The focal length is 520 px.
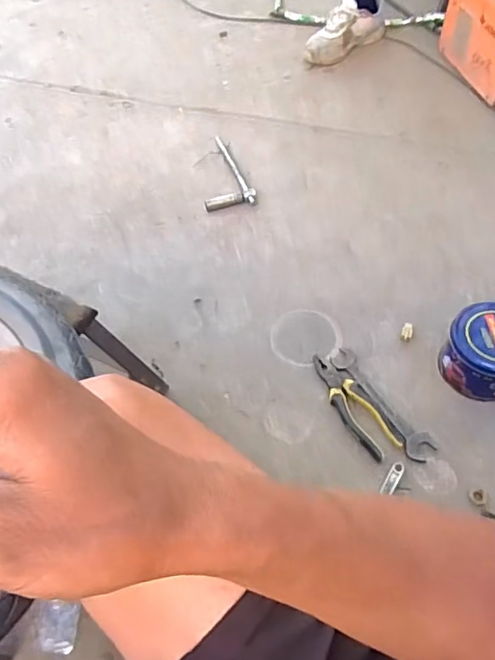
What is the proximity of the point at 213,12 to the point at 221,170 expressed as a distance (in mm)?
622

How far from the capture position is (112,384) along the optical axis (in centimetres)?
38.2

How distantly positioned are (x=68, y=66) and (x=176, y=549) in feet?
4.715

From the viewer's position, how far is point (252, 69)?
128.7 centimetres

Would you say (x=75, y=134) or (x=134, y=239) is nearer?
(x=134, y=239)

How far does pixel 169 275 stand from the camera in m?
0.973

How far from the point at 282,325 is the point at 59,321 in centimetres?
43.4

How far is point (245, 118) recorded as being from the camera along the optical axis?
1.186 meters

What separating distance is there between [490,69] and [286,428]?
887 millimetres

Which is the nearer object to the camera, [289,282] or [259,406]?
[259,406]

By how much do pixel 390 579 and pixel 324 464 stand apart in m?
0.520

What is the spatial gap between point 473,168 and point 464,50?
29.4 centimetres

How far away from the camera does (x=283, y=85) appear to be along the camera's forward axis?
1255 mm

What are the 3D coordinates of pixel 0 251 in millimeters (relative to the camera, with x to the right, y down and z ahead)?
(-488, -155, 1021)

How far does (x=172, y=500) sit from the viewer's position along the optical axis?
0.182m

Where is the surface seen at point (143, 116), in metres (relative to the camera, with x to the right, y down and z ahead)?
(-0.242, -0.498, 1.205)

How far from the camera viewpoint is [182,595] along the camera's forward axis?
335 mm

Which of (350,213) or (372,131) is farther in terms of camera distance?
(372,131)

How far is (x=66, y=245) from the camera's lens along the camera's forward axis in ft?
3.361

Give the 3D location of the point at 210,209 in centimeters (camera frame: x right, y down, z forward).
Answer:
(-7.6, -24.4, 105.0)

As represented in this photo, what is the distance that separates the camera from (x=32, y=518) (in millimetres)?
158

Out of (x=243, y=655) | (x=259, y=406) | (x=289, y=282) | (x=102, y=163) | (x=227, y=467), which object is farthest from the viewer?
(x=102, y=163)

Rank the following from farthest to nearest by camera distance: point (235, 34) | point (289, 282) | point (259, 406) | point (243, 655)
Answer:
point (235, 34) > point (289, 282) > point (259, 406) > point (243, 655)
